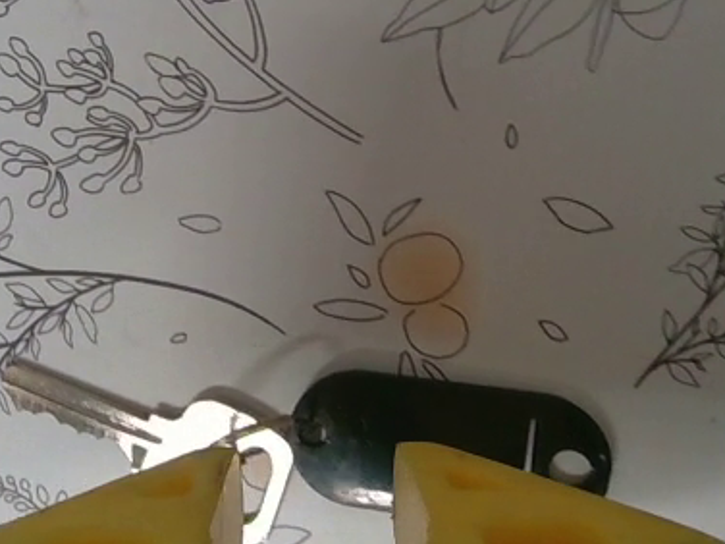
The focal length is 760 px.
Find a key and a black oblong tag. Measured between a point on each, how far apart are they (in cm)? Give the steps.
Key: pixel (151, 438), depth: about 12.7 cm
Black oblong tag: pixel (355, 413), depth: about 11.9 cm
Gap across the image: about 3.5 cm
Depth gap = 12.7 - 11.9 = 0.8 cm
Straight-line distance = sqrt(gap across the image^2 + depth gap^2) = sqrt(3.5^2 + 0.8^2) = 3.6 cm
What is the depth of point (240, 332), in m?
0.12
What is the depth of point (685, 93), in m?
0.10
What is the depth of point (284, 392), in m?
0.12
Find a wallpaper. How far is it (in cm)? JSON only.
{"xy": [172, 66], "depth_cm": 11.9}
